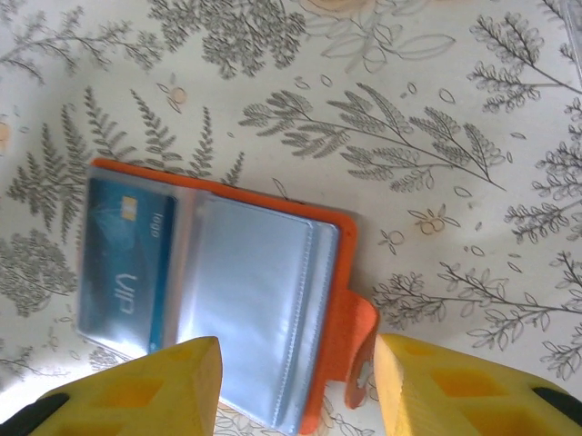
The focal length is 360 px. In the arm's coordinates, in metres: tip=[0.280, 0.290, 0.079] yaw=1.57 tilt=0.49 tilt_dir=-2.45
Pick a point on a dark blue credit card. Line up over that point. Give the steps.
Dark blue credit card: at (130, 218)
Where the gripper would land: (339, 296)
Error right in the image ≈ -0.102 m
Error up in the image ≈ 0.031 m
Image right, in the arm's axes = (cos(yaw), sin(yaw)) = (cos(1.57), sin(1.57)) = (0.001, 1.000)
Image up, in the arm's axes = (-sin(yaw), cos(yaw)) = (-1.000, 0.001)
Move = error right × image right + error up × image up = -0.102 × (0.001, 1.000) + 0.031 × (-1.000, 0.001) = (-0.031, -0.102) m
Target = tip + move = (0.280, 0.290) + (-0.031, -0.102) = (0.249, 0.188) m
Length of the move = √((-0.031)² + (-0.102)²) = 0.107 m
Already lined up (within 0.02 m)? 0.107 ≥ 0.02, so no
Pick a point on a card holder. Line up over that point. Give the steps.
Card holder: at (332, 322)
Where the gripper would land: (339, 296)
Error right in the image ≈ -0.003 m
Error up in the image ≈ -0.011 m
Image right, in the arm's axes = (cos(yaw), sin(yaw)) = (cos(1.57), sin(1.57)) = (0.001, 1.000)
Image up, in the arm's axes = (-sin(yaw), cos(yaw)) = (-1.000, 0.001)
Move = error right × image right + error up × image up = -0.003 × (0.001, 1.000) + (-0.011) × (-1.000, 0.001) = (0.011, -0.003) m
Target = tip + move = (0.280, 0.290) + (0.011, -0.003) = (0.291, 0.287) m
Length of the move = √(0.011² + (-0.003)²) = 0.011 m
Already lined up (within 0.02 m)? 0.011 < 0.02, so yes
